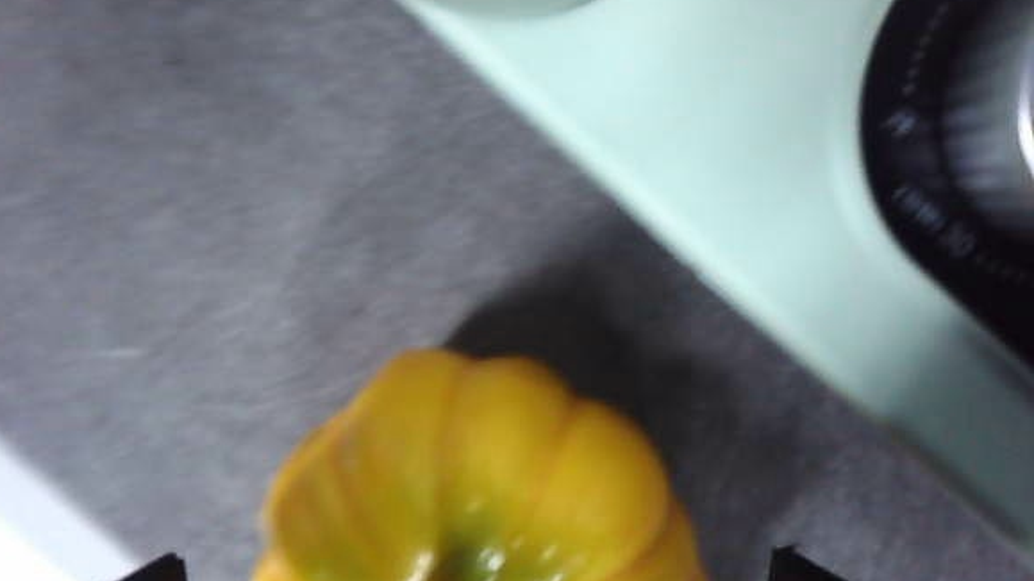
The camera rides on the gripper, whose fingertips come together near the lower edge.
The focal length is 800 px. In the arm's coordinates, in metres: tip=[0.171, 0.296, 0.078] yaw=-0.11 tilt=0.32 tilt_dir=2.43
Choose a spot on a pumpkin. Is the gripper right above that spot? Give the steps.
Pumpkin: at (481, 576)
Spot straight below the gripper: (486, 574)
Offset right in the picture ≈ -0.001 m
Offset up in the picture ≈ -0.001 m
Picture right, in the arm's axes = (cos(yaw), sin(yaw)) = (cos(-0.11), sin(-0.11)) = (0.994, -0.110)
Picture up, in the arm's axes = (-sin(yaw), cos(yaw)) = (0.110, 0.994)
Move = offset right × picture right + offset up × picture up = -0.001 × (0.994, -0.110) + (-0.001) × (0.110, 0.994) = (-0.001, -0.001) m
Goal = tip + move = (0.171, 0.296) + (-0.001, -0.001) = (0.170, 0.295) m
Distance to move = √((-0.001)² + (-0.001)²) = 0.001 m
Lined up (within 0.02 m)? 0.001 < 0.02, so yes
